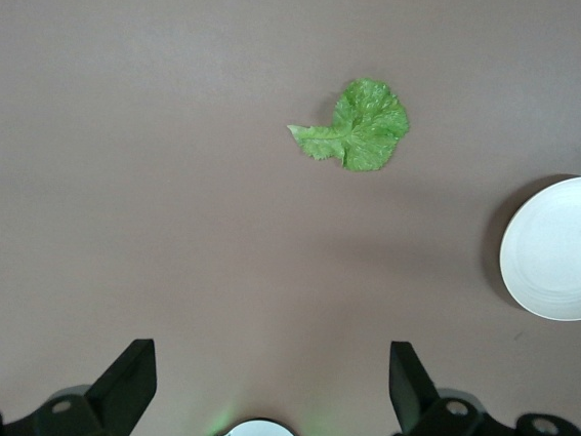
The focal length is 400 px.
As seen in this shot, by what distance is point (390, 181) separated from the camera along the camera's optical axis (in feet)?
1.956

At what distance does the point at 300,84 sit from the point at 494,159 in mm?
306

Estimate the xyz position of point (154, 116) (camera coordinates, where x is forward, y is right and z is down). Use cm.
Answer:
(59.4, -20.3, -15.2)

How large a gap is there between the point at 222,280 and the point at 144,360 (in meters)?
0.516

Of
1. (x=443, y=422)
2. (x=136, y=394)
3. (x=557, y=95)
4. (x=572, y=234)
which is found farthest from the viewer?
(x=572, y=234)

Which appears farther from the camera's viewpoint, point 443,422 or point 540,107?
point 540,107

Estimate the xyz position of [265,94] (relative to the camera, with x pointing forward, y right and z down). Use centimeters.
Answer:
(57.7, -3.6, -17.9)

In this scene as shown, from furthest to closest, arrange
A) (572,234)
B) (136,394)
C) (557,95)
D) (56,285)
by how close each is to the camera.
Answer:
(56,285), (572,234), (557,95), (136,394)

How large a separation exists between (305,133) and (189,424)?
22.02 inches

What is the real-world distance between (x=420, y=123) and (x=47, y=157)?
0.572 metres

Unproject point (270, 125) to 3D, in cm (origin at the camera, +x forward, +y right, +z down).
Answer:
(58.7, -3.0, -13.7)

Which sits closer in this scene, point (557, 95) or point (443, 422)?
point (443, 422)

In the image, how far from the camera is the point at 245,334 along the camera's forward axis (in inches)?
26.55

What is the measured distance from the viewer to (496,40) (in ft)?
1.768

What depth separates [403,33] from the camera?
1.786 ft

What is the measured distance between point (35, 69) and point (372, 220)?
1.813 ft

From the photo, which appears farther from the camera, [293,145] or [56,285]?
[56,285]

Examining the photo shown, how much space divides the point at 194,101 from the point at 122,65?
0.116m

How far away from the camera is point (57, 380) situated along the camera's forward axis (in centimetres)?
72.0

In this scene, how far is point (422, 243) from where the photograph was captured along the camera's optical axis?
617mm

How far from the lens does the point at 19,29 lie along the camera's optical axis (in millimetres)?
575

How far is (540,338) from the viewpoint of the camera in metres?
0.644

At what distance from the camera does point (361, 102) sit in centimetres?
56.1
